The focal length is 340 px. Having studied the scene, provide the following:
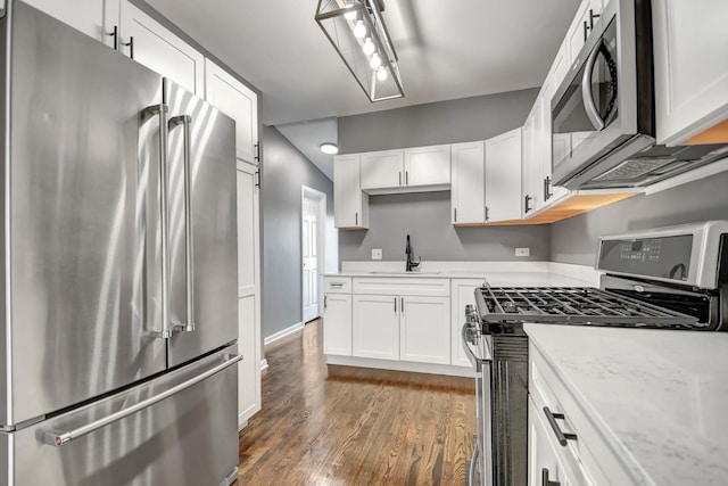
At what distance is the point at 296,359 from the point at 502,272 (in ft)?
7.41

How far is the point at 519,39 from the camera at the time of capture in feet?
8.40

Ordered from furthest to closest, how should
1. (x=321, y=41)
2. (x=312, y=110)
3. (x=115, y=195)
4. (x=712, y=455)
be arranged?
1. (x=312, y=110)
2. (x=321, y=41)
3. (x=115, y=195)
4. (x=712, y=455)

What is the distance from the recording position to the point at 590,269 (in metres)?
2.18

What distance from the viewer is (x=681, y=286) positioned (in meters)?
1.07

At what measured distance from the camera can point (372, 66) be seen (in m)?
2.34

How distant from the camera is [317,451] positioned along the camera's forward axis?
192 centimetres

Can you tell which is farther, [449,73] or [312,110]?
[312,110]

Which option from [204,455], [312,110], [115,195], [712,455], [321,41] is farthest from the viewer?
[312,110]

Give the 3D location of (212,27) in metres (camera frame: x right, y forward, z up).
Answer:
(-1.08, 2.42, 1.52)

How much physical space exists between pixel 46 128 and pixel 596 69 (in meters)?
1.62

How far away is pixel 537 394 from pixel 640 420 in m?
0.49

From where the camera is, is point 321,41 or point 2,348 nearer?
point 2,348

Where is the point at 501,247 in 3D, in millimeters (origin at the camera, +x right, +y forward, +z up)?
(1367, 3410, -45)

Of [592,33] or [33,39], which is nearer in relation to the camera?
[33,39]

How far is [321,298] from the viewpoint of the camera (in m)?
5.72

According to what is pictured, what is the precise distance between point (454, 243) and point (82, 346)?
3.13 metres

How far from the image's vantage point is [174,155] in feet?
4.16

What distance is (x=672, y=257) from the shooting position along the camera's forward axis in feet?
3.62

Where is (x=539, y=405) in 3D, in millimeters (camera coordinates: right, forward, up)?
(462, 900, -428)

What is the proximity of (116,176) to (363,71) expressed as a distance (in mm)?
2023

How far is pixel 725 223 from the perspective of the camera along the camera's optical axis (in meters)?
0.95

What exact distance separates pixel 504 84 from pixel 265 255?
3.12 meters
